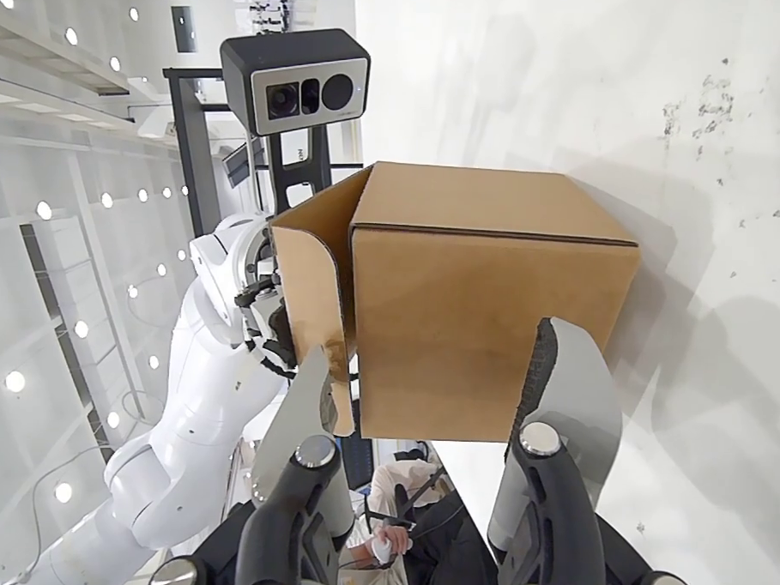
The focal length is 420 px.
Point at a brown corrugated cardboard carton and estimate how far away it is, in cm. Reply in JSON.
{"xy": [436, 272], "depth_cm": 11.7}
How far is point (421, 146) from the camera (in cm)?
34.8
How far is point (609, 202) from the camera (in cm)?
14.8
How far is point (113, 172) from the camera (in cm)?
471.4
